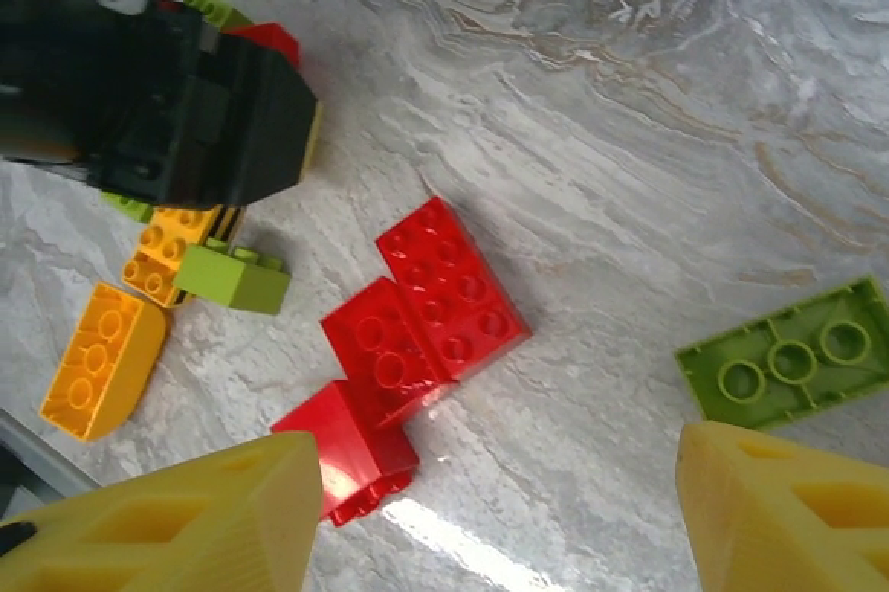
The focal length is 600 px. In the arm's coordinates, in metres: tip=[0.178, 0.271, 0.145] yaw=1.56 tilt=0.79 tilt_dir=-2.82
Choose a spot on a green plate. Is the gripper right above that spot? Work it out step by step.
Green plate: at (798, 359)
Spot straight below the gripper: (613, 428)
Gap right in the image ~ 0.060 m
Gap up in the image ~ 0.020 m
Image right, in the arm's axes = (cos(yaw), sin(yaw)) = (cos(1.56), sin(1.56)) = (0.011, 1.000)
Image up, in the arm's axes = (-sin(yaw), cos(yaw)) = (-1.000, 0.011)
Move = gap right * image right + gap up * image up = 0.060 * (0.011, 1.000) + 0.020 * (-1.000, 0.011) = (-0.019, 0.060) m
Goal = tip + move = (0.178, 0.271) + (-0.019, 0.060) = (0.159, 0.331) m
Distance to move = sqrt((-0.019)**2 + 0.060**2) = 0.063 m
Lined up (within 0.02 m)? 0.063 >= 0.02, so no
